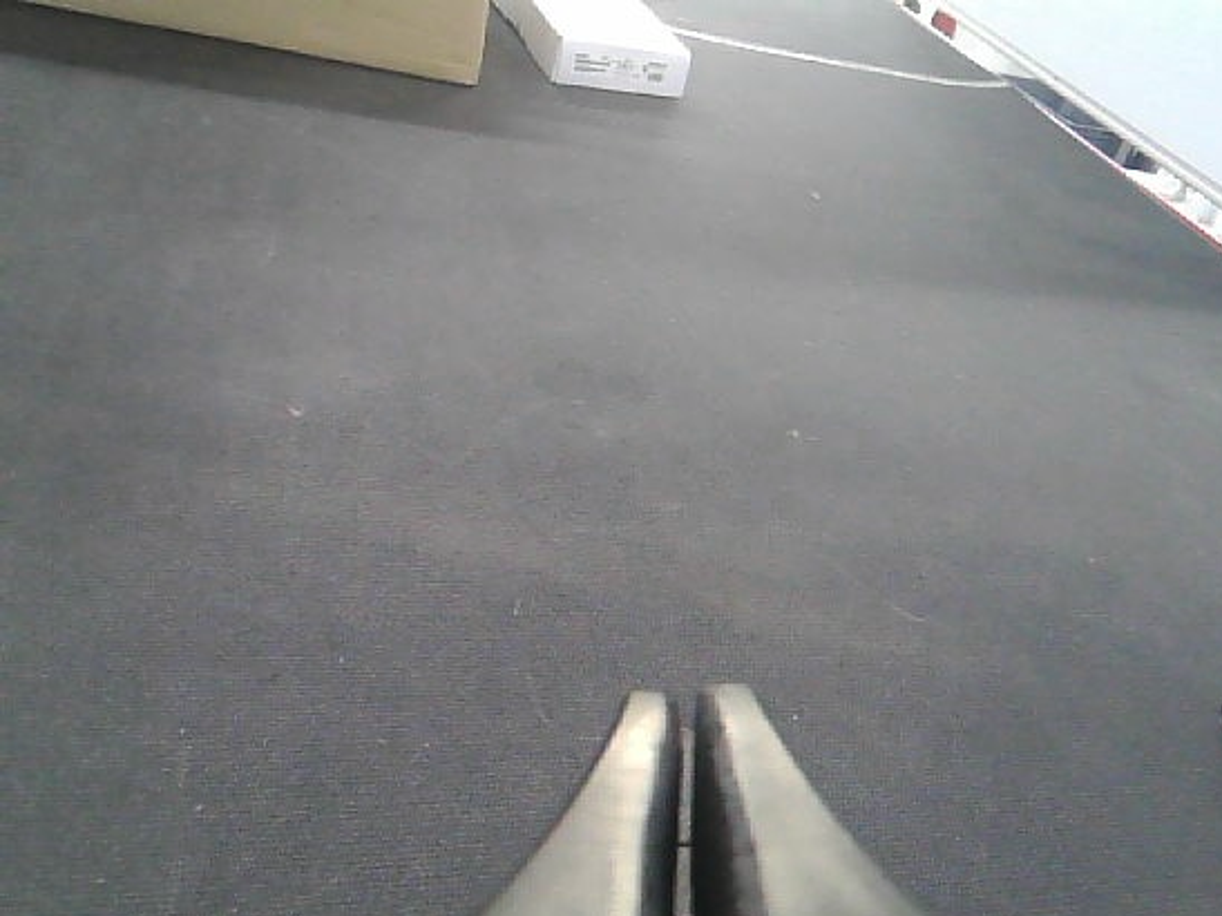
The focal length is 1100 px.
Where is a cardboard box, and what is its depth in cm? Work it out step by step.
Position in the image: (588, 43)
Edge pixels: (520, 33), (688, 53)
Size in pixels = sqrt((688 - 520)^2 + (53 - 33)^2) = 169 px
Physical size: about 17.3 cm
Depth = focal length * physical size / size in pixels = 1100 * 17.3 / 169 = 112.6 cm
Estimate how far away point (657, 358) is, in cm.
67.8
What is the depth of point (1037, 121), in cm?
138.3
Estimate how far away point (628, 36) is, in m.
1.089
